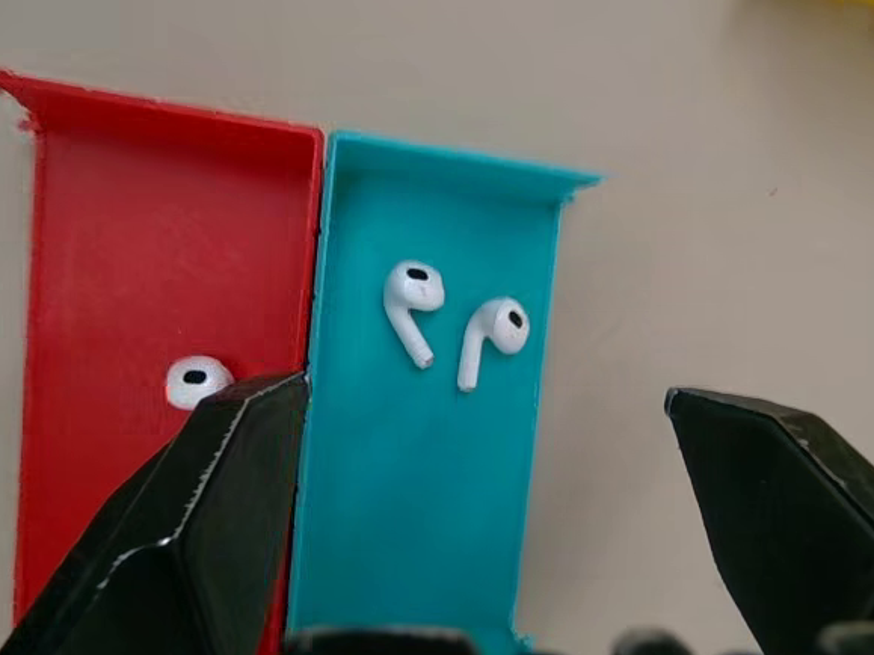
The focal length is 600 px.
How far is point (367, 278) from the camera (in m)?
0.17
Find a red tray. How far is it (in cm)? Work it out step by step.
Pixel: (142, 258)
Opposite edges: (26, 346), (306, 332)
Apparent span = sqrt((306 - 26)^2 + (346 - 332)^2) = 280 px
True span ≈ 7.3 cm
Distance from the camera = focal length * true span / apparent span = 600 * 7.3 / 280 = 15.6 cm
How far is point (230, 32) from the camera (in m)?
0.16
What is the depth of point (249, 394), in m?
0.08
